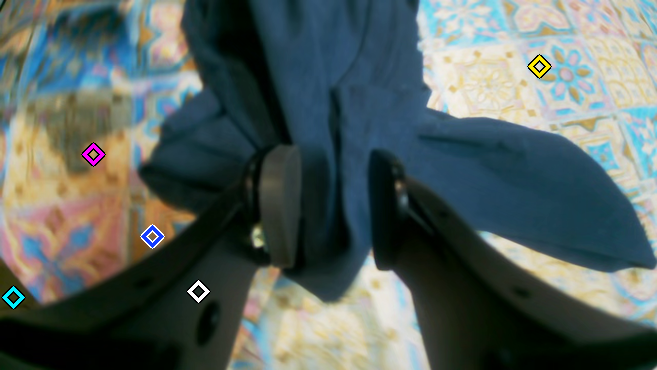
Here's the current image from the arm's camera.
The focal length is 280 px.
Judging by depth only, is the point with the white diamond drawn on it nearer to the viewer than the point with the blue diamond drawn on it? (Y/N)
Y.
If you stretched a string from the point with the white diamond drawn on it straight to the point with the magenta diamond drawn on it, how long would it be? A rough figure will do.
Approximately 21 cm.
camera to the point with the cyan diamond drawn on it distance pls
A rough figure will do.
Approximately 18 cm.
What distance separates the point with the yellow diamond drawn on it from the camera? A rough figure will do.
Approximately 28 cm.
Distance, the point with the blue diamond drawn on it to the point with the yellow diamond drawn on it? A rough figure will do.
Approximately 38 cm.
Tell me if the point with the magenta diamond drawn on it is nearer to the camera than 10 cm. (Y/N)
N.
